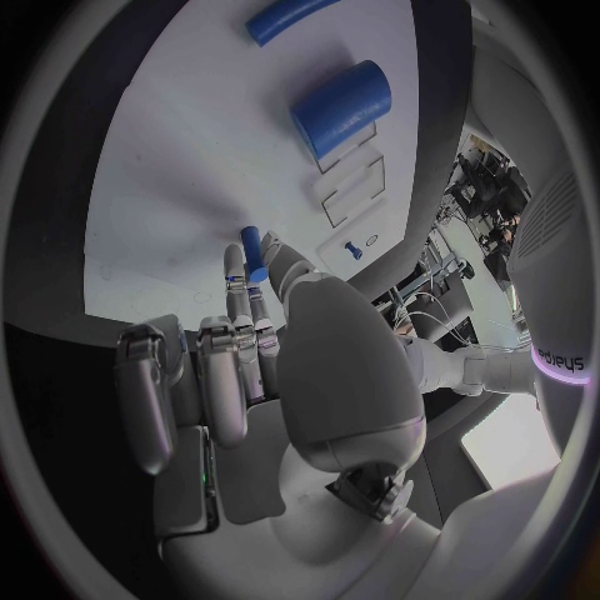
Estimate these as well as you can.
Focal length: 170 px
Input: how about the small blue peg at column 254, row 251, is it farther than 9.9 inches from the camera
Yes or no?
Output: No
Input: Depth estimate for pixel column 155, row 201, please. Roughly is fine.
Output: From the viewpoint of this photo, pixel column 155, row 201 is 3 inches away.
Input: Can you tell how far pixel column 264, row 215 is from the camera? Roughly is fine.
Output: The camera sees pixel column 264, row 215 at a depth of 5 inches.
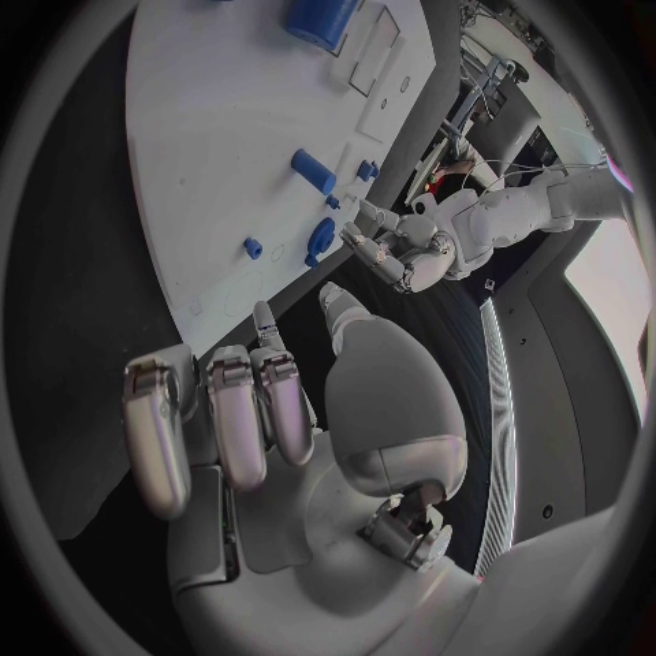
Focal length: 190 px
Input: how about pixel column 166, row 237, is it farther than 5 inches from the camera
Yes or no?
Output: No
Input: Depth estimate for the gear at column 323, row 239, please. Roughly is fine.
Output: From the viewpoint of this photo, the gear at column 323, row 239 is 11 inches away.
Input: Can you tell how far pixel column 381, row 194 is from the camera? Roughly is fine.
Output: The camera sees pixel column 381, row 194 at a depth of 18 inches.
